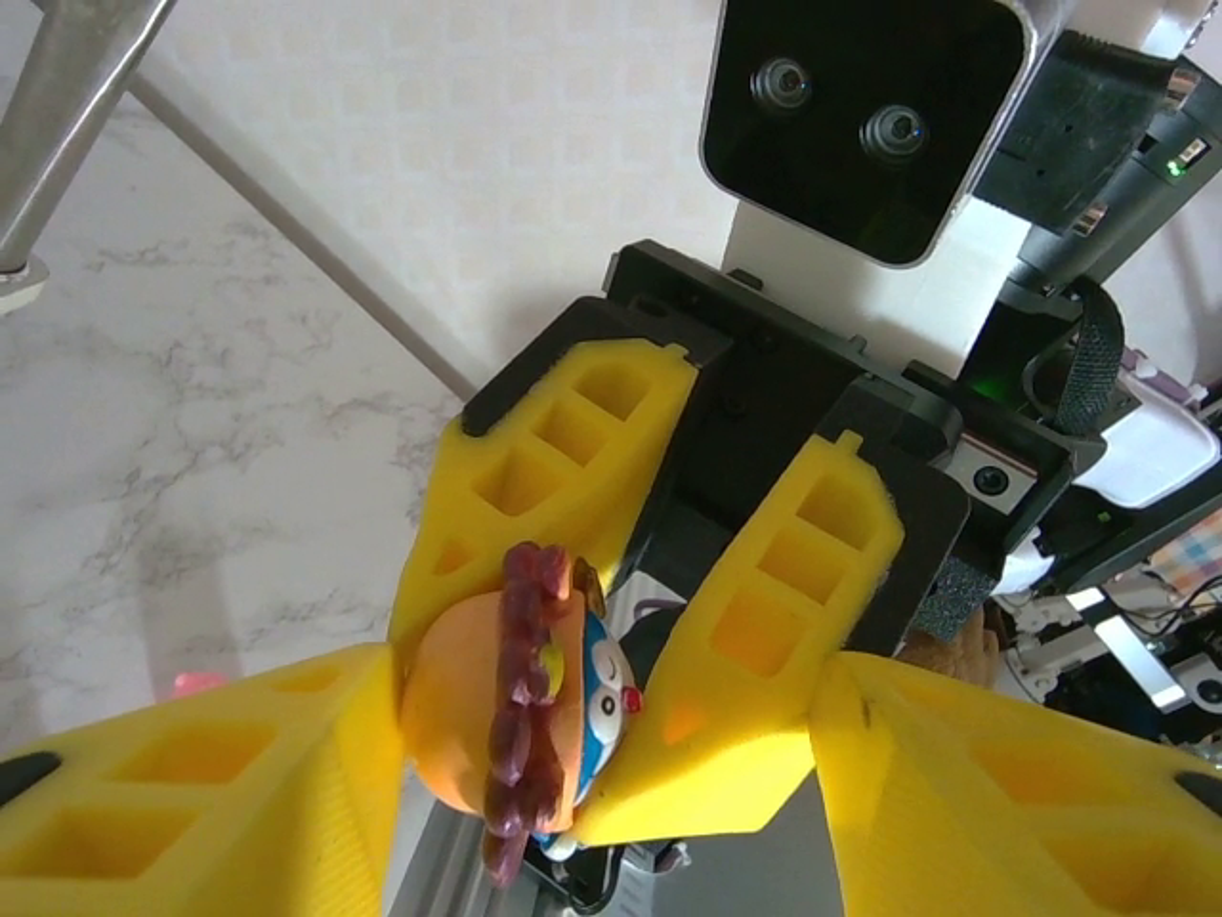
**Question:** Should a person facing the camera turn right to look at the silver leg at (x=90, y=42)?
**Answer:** yes

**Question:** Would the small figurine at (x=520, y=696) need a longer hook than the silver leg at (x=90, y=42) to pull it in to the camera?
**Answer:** no

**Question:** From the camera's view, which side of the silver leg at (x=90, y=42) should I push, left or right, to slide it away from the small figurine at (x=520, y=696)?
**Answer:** right

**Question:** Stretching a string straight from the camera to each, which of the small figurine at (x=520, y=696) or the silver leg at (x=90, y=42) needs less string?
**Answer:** the small figurine

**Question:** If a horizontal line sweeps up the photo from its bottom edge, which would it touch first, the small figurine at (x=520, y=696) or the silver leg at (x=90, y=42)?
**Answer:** the small figurine

